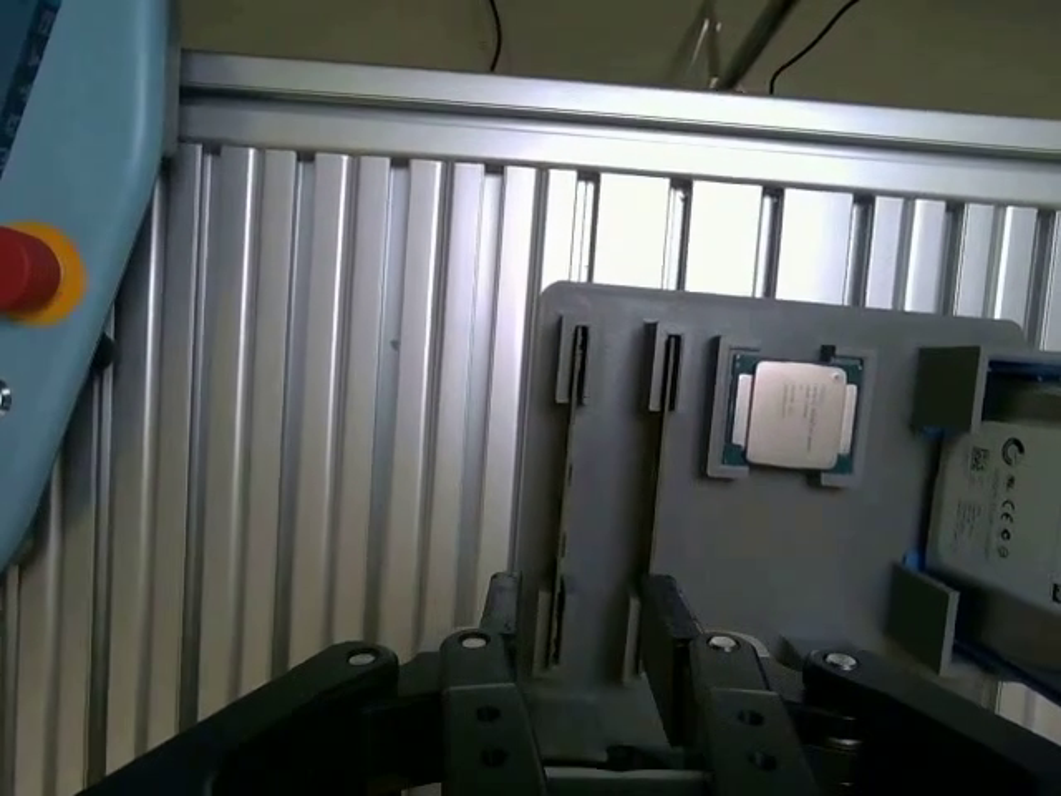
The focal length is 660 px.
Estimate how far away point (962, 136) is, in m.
0.279
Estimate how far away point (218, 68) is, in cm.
27.0
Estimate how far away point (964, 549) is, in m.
0.250
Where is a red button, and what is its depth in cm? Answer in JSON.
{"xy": [30, 272], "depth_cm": 21.8}
